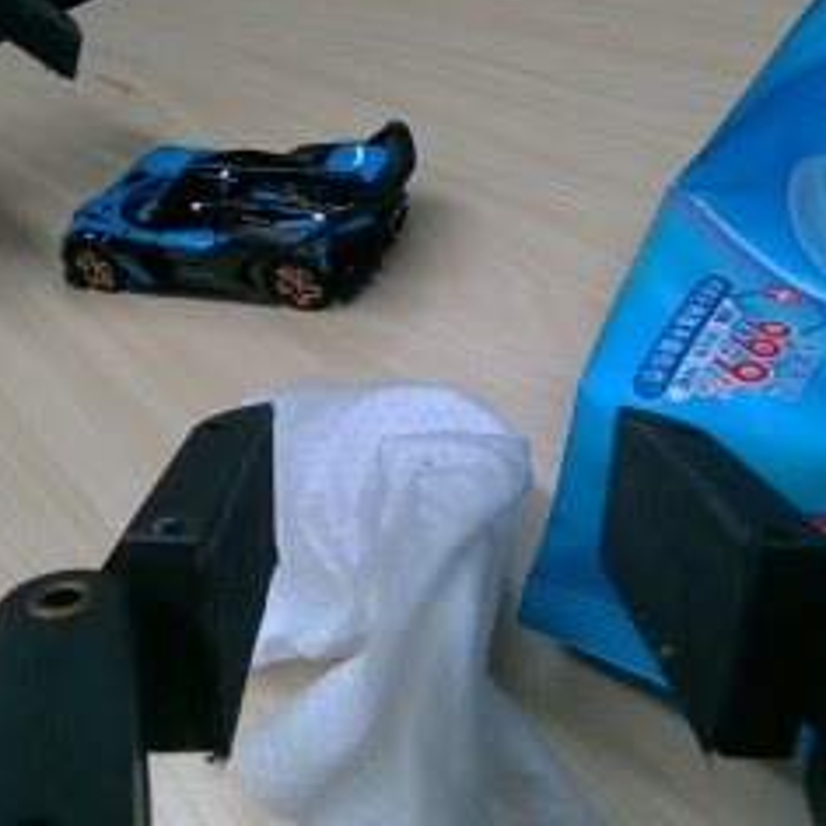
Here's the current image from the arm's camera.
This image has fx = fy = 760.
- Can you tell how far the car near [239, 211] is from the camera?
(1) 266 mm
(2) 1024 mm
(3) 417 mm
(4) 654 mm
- 1
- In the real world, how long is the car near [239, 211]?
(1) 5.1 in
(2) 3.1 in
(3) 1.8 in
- 1
